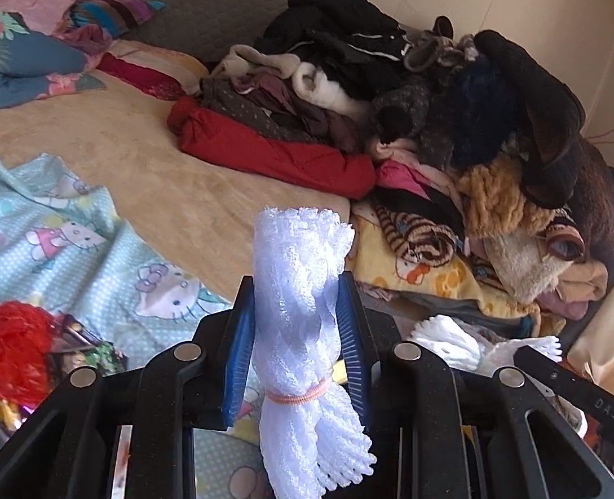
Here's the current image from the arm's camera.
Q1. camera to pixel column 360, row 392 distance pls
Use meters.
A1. About 0.081 m

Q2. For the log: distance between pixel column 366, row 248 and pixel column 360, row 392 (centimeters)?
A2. About 81.0 cm

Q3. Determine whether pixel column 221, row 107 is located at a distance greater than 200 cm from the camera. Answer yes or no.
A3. No

